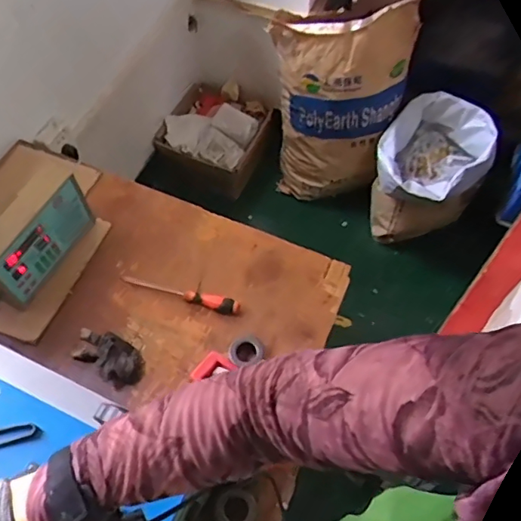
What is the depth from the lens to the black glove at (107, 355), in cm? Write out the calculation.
Opposite edges: (79, 333), (143, 375)
Real size across the view: about 12.9 cm
Size in pixels = sqrt((143 - 79)^2 + (375 - 333)^2) = 77 px
Focal length: about 530 px
Depth = focal length * real size / size in pixels = 530 * 12.9 / 77 = 88.8 cm
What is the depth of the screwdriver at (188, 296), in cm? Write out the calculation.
Opposite edges: (124, 281), (240, 309)
Real size across the view: about 21.9 cm
Size in pixels = sqrt((240 - 124)^2 + (309 - 281)^2) = 119 px
Depth = focal length * real size / size in pixels = 530 * 21.9 / 119 = 97.5 cm
